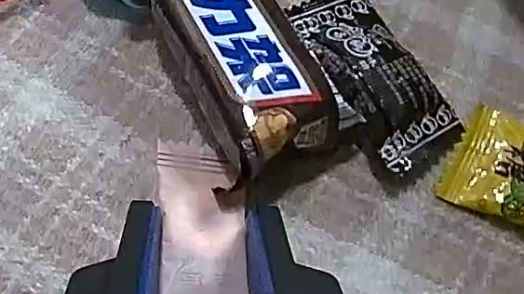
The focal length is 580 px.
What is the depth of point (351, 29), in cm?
14.3
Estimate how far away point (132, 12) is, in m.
0.165
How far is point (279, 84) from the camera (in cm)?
12.5
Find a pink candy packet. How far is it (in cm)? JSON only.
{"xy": [205, 284], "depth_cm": 11.7}
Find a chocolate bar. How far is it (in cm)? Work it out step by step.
Pixel: (262, 95)
Edges: (178, 71), (284, 15)
Size in the image = sqrt((284 - 178)^2 + (71 - 15)^2) = 120 px
Physical size ≈ 2.8 cm
Distance = focal length * physical size / size in the image = 580 * 2.8 / 120 = 13.5 cm
